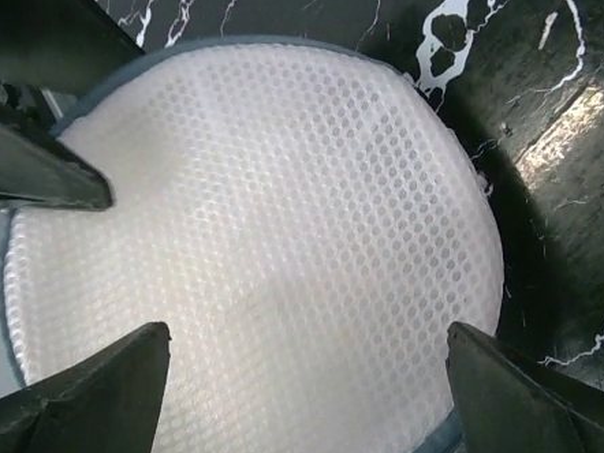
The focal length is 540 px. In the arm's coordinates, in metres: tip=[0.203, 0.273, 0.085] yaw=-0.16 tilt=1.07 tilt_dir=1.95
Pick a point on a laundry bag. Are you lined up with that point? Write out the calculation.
Laundry bag: pixel (299, 218)
Where the gripper would land if lowered straight down: (344, 328)
Gap right in the image ≈ -0.019 m
Gap up in the image ≈ 0.033 m
Image right, in the arm's axes = (cos(yaw), sin(yaw)) = (cos(-0.16), sin(-0.16)) = (0.987, -0.159)
Image up, in the arm's axes = (-sin(yaw), cos(yaw)) = (0.159, 0.987)
Move = gap right × image right + gap up × image up = -0.019 × (0.987, -0.159) + 0.033 × (0.159, 0.987) = (-0.014, 0.036) m
Goal = tip + move = (0.203, 0.273) + (-0.014, 0.036) = (0.189, 0.309) m
Length of the move = √((-0.014)² + 0.036²) = 0.039 m
Lined up (within 0.02 m)? 0.039 ≥ 0.02, so no
